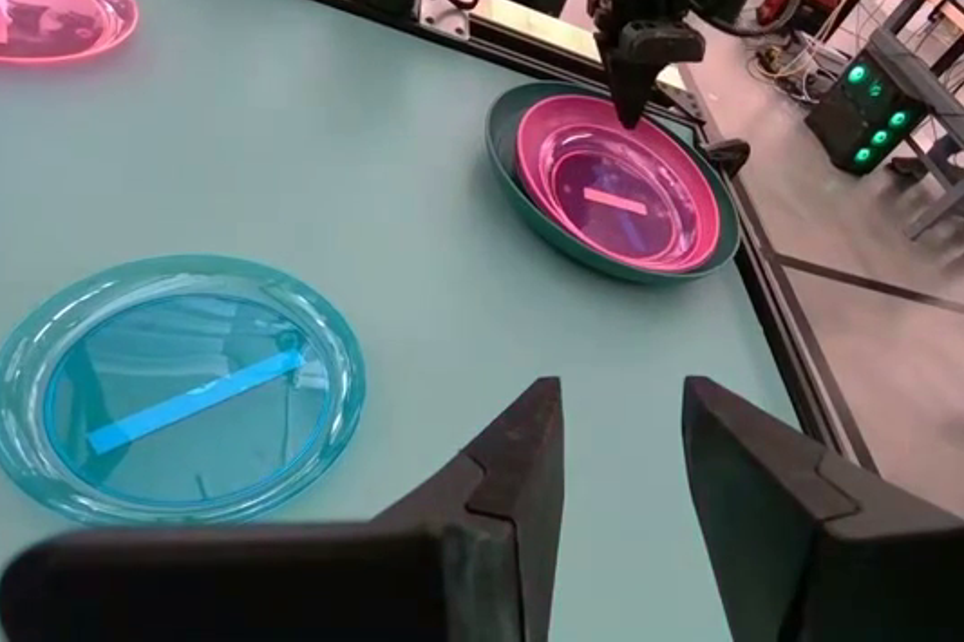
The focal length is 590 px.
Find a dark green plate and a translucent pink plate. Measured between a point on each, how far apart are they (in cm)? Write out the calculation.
Dark green plate: pixel (519, 98), depth ≈ 53.9 cm
Translucent pink plate: pixel (612, 179), depth ≈ 52.3 cm
Gap in the image plane ≈ 11.4 cm
Depth gap = 53.9 - 52.3 = 1.6 cm
Distance = √(gap in the image plane² + depth gap²) = √(11.4² + 1.6²) = 11.5 cm
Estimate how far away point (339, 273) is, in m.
0.377
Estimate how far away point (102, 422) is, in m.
0.267
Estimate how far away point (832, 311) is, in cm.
246.6
